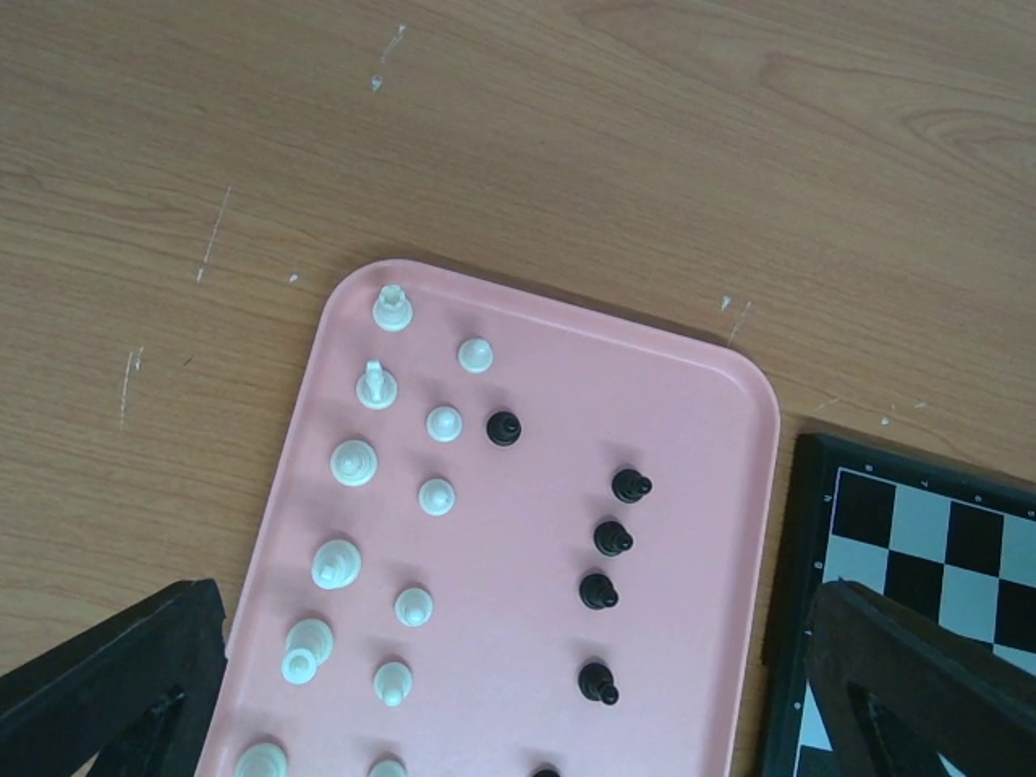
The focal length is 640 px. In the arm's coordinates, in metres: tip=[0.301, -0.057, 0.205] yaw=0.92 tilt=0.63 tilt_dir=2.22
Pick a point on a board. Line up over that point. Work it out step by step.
Board: pixel (936, 538)
Spot straight below the gripper: (433, 542)
Gap right in the image ≈ 0.245 m
Gap up in the image ≈ -0.001 m
Image right, in the arm's axes = (cos(yaw), sin(yaw)) = (cos(0.92), sin(0.92)) = (0.606, 0.796)
Image up, in the arm's axes = (-sin(yaw), cos(yaw)) = (-0.796, 0.606)
Move = gap right · image right + gap up · image up = 0.245 · (0.606, 0.796) + (-0.001) · (-0.796, 0.606) = (0.149, 0.194) m
Target = tip + move = (0.301, -0.057) + (0.149, 0.194) = (0.450, 0.137) m
Distance to move = √(0.149² + 0.194²) = 0.245 m
Lined up before the move (within 0.02 m)? 0.245 ≥ 0.02, so no
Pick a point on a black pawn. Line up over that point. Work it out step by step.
Black pawn: pixel (594, 675)
Spot straight below the gripper: (433, 542)
Gap right in the image ≈ 0.072 m
Gap up in the image ≈ -0.058 m
Image right, in the arm's axes = (cos(yaw), sin(yaw)) = (cos(0.92), sin(0.92)) = (0.606, 0.796)
Image up, in the arm's axes = (-sin(yaw), cos(yaw)) = (-0.796, 0.606)
Move = gap right · image right + gap up · image up = 0.072 · (0.606, 0.796) + (-0.058) · (-0.796, 0.606) = (0.090, 0.022) m
Target = tip + move = (0.301, -0.057) + (0.090, 0.022) = (0.391, -0.035) m
Distance to move = √(0.090² + 0.022²) = 0.093 m
Lined up before the move (within 0.02 m)? 0.093 ≥ 0.02, so no
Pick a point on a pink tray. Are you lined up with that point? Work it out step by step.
Pink tray: pixel (606, 392)
Spot straight below the gripper: (433, 542)
Gap right in the image ≈ 0.081 m
Gap up in the image ≈ 0.069 m
Image right, in the arm's axes = (cos(yaw), sin(yaw)) = (cos(0.92), sin(0.92)) = (0.606, 0.796)
Image up, in the arm's axes = (-sin(yaw), cos(yaw)) = (-0.796, 0.606)
Move = gap right · image right + gap up · image up = 0.081 · (0.606, 0.796) + 0.069 · (-0.796, 0.606) = (-0.006, 0.106) m
Target = tip + move = (0.301, -0.057) + (-0.006, 0.106) = (0.295, 0.049) m
Distance to move = √((-0.006)² + 0.106²) = 0.106 m
Lined up (within 0.02 m)? 0.106 ≥ 0.02, so no
